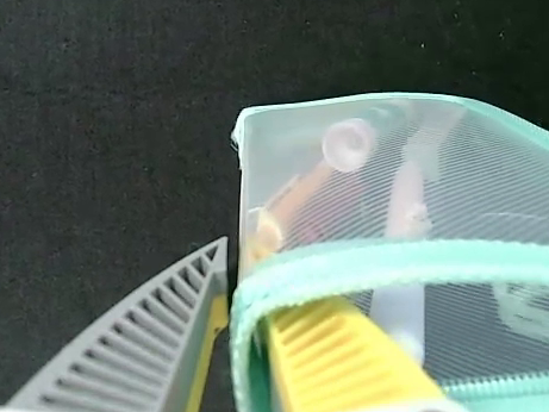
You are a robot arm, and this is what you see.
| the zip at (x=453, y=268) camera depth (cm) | 9.3 |
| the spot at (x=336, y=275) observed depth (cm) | 9.6 |
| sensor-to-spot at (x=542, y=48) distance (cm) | 29.0 |
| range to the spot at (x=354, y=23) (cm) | 28.6 |
